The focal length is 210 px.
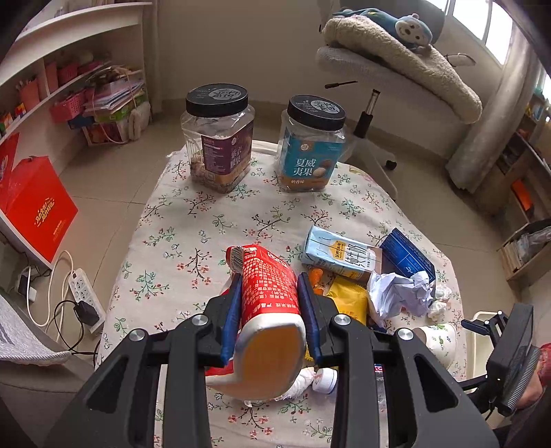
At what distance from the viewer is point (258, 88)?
99.2 centimetres

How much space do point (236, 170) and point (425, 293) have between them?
34.0 centimetres

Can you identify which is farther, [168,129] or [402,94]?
[168,129]

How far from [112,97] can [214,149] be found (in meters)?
0.853

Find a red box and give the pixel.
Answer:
(38,207)

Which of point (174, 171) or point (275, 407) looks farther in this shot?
point (174, 171)

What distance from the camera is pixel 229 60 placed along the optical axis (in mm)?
847

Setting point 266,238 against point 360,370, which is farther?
point 266,238

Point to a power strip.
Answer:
[83, 293]

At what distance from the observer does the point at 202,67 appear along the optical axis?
0.866m

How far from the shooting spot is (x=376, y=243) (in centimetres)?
34.7

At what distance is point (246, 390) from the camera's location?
87 mm

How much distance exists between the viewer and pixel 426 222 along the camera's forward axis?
0.800 metres

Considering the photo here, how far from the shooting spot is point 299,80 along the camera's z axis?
93.7cm

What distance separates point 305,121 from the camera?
0.909 feet

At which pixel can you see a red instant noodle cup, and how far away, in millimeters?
(267, 303), 87 millimeters

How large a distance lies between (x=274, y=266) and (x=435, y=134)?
1.594m

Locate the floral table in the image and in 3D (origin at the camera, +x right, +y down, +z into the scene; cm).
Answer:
(193, 221), at (-12.4, -1.1, 32.3)

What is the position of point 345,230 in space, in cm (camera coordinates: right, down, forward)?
(12.8, 0.3, 34.9)

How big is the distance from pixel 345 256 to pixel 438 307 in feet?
0.645

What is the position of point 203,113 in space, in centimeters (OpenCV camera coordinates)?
(-9.2, -15.5, 24.8)

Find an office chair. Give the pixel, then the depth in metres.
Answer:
(386, 79), 0.400 metres
